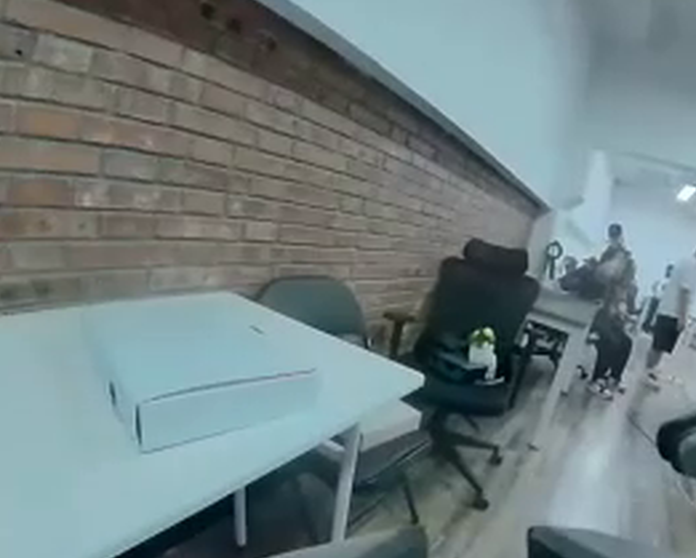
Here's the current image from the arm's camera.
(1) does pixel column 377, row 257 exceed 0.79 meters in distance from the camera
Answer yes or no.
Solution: Yes.
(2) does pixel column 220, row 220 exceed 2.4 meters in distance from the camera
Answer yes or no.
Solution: No.
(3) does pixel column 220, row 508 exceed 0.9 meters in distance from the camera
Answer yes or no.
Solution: Yes.
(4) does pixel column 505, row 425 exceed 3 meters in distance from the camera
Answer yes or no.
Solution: No.
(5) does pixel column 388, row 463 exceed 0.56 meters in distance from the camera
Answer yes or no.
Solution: Yes.
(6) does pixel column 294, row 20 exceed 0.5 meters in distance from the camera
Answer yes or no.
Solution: Yes.
